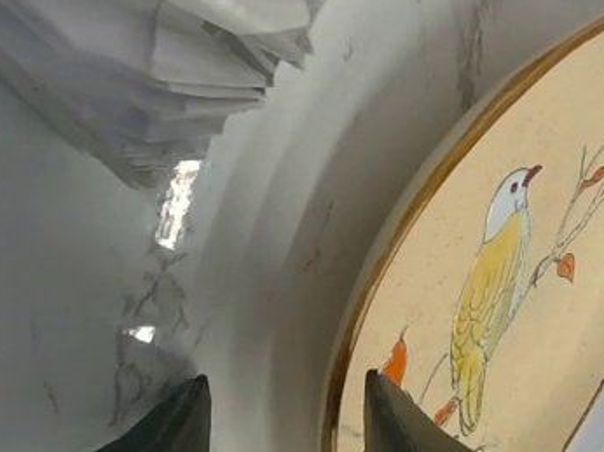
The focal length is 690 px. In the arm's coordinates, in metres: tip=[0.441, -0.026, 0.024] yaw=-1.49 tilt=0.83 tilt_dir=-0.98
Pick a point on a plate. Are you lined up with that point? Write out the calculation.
Plate: pixel (543, 250)
Spot straight below the gripper: (240, 362)
Error right in the image ≈ 0.108 m
Error up in the image ≈ -0.001 m
Image right, in the arm's axes = (cos(yaw), sin(yaw)) = (cos(-1.49), sin(-1.49)) = (0.081, -0.997)
Image up, in the arm's axes = (-sin(yaw), cos(yaw)) = (0.997, 0.081)
Move = error right · image right + error up · image up = 0.108 · (0.081, -0.997) + (-0.001) · (0.997, 0.081) = (0.008, -0.108) m
Goal = tip + move = (0.441, -0.026) + (0.008, -0.108) = (0.449, -0.134) m
Length of the move = √(0.008² + (-0.108)²) = 0.108 m
Lined up (within 0.02 m)? 0.108 ≥ 0.02, so no
